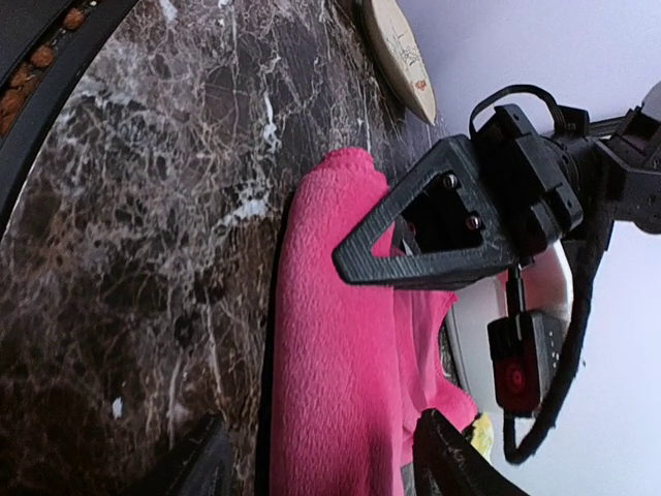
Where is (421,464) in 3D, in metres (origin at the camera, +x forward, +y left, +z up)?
(0.085, -0.029, -0.061)

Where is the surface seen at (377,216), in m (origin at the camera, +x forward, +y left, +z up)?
(0.141, -0.023, 0.013)

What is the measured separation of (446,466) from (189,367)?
0.080m

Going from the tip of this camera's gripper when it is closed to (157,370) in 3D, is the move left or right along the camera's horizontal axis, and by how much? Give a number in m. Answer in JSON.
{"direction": "left", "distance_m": 0.049}

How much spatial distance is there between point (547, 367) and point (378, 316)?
0.089 meters

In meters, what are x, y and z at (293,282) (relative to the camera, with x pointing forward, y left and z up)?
(0.131, 0.010, -0.012)

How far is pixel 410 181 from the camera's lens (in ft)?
0.471

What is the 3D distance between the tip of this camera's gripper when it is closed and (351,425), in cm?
2.2

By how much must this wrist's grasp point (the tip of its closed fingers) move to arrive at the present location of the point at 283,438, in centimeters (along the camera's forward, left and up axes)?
(1.6, 1.3, -1.3)

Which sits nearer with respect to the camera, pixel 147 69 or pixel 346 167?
pixel 147 69

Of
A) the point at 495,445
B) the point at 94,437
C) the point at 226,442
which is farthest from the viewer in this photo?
the point at 495,445

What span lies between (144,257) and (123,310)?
1.7 centimetres

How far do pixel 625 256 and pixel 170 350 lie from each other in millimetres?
787

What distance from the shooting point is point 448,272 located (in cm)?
13.6

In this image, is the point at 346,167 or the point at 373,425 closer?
the point at 373,425

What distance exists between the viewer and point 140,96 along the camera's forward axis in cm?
10.1

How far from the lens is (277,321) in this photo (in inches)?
5.15

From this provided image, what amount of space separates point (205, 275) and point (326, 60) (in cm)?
18.9

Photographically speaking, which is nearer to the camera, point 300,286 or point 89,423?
point 89,423

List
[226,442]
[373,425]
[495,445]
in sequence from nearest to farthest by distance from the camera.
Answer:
1. [226,442]
2. [373,425]
3. [495,445]

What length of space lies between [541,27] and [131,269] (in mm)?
734

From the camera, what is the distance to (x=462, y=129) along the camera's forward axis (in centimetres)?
72.9

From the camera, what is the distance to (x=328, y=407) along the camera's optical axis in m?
0.111

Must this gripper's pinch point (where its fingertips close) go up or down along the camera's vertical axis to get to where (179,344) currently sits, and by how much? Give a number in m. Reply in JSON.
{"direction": "up", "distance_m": 0.022}

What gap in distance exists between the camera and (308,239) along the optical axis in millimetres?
137

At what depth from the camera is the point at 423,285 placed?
0.157 metres

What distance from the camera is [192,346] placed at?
0.346 feet
